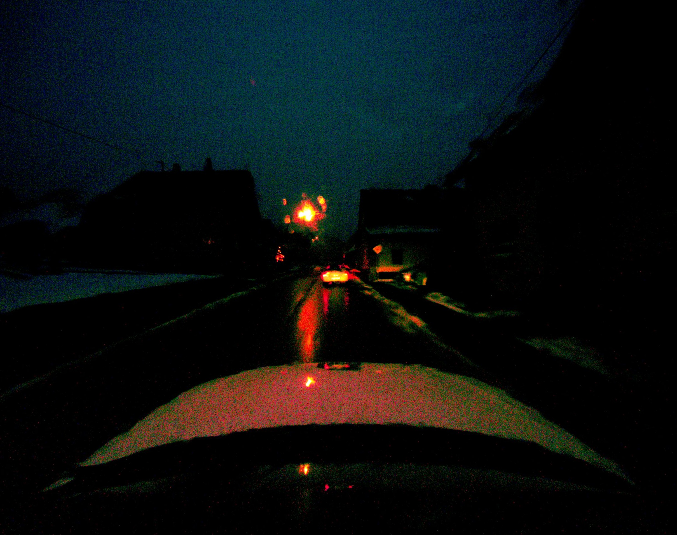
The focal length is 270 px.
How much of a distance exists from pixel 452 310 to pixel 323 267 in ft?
31.6

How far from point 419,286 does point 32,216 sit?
125 feet

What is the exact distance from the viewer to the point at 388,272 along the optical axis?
62.3ft

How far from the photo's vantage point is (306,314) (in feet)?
25.0

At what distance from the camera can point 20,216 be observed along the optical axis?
27.4m

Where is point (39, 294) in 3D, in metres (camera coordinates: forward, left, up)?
(6.61, 7.33, -0.67)

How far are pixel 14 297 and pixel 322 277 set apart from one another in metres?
11.9

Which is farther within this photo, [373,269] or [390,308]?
[373,269]

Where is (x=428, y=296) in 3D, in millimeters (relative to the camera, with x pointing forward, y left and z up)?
(9946, -3302, -1058)

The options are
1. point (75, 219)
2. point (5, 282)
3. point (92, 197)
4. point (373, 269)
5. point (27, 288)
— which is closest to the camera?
point (27, 288)

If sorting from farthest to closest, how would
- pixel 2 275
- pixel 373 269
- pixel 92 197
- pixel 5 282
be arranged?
1. pixel 92 197
2. pixel 373 269
3. pixel 2 275
4. pixel 5 282

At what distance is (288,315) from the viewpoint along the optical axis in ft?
25.1

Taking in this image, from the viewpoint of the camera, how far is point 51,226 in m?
25.5

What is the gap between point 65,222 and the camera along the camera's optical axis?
85.1ft

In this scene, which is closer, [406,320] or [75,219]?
[406,320]

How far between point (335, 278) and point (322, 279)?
78cm

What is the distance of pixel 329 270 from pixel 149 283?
892cm

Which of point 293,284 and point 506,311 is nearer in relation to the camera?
point 506,311

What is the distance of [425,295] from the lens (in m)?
10.4

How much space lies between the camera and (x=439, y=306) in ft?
27.2

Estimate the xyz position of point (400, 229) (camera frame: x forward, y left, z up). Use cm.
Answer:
(1877, -432, 256)

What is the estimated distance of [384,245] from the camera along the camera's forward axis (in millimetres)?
19049

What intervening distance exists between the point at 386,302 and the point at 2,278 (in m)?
15.7
